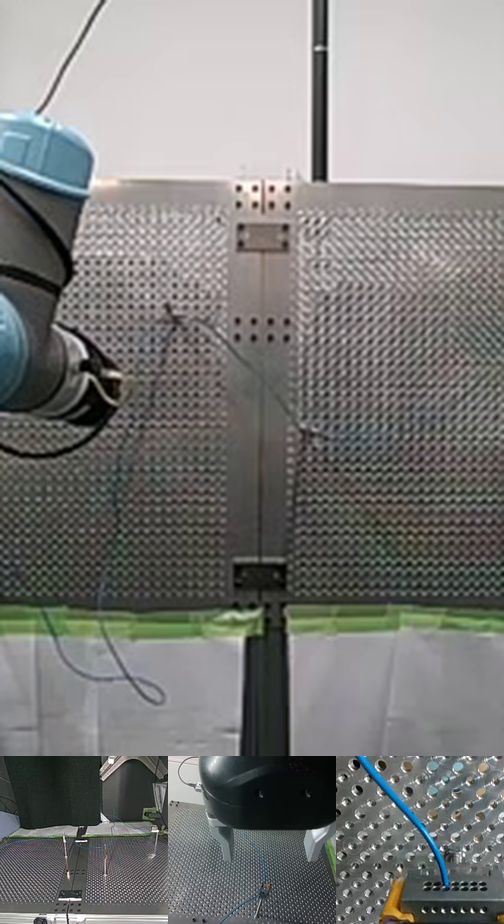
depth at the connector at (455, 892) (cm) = 11
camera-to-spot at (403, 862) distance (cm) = 28
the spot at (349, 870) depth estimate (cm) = 28
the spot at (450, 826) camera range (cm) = 26
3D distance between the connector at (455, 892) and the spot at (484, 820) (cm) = 15
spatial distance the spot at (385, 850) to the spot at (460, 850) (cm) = 7
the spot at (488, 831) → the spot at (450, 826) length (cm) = 3
